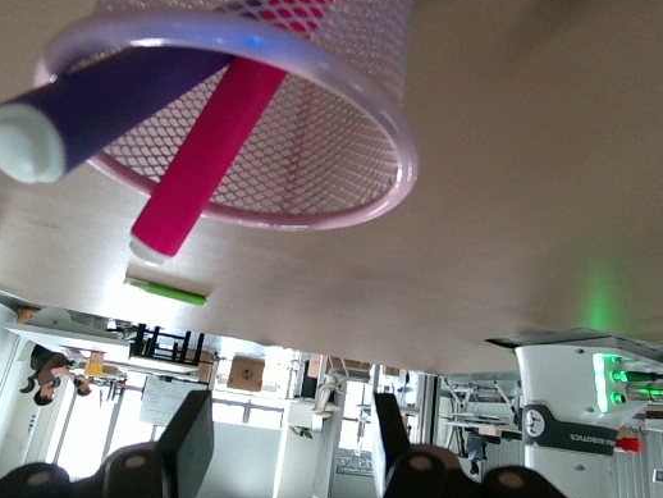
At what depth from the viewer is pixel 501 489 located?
0.105m

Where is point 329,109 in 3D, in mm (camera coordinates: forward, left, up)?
(156, 1, 44)

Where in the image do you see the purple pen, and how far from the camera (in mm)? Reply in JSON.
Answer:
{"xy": [106, 104], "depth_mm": 92}

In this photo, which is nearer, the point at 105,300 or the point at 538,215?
the point at 538,215

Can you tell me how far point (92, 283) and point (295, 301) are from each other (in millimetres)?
347

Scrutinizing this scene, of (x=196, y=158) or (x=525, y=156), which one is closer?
(x=196, y=158)

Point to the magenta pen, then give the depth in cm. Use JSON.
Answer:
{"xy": [229, 122], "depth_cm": 12.6}

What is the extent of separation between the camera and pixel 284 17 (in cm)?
10.1

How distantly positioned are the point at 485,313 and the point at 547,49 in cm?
47.2

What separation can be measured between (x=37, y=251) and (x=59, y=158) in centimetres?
65.6

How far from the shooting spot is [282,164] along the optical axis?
6.30 inches

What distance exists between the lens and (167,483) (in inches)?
4.63

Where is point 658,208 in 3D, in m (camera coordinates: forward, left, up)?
(0.310, -0.206, 0.026)

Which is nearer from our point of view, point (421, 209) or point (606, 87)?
point (606, 87)

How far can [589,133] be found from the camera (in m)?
0.247

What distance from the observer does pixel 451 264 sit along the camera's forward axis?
0.470 meters

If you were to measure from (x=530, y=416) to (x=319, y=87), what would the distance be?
0.685m

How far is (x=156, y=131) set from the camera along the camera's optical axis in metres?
0.140

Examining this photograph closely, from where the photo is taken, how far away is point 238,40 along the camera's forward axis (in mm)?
81
